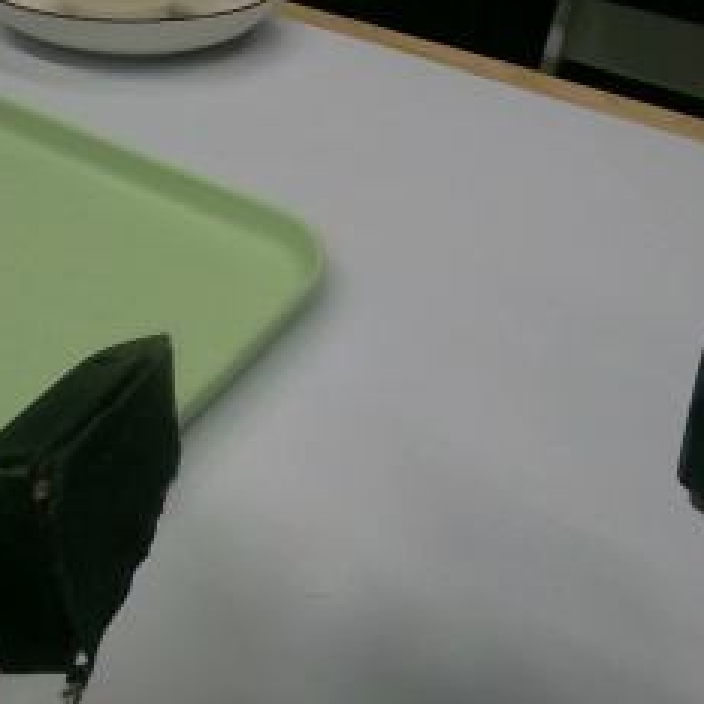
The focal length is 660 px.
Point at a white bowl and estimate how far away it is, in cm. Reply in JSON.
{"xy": [167, 31], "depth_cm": 34.5}
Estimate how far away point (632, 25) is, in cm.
153.3
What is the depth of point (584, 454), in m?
0.198
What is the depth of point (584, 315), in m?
0.249
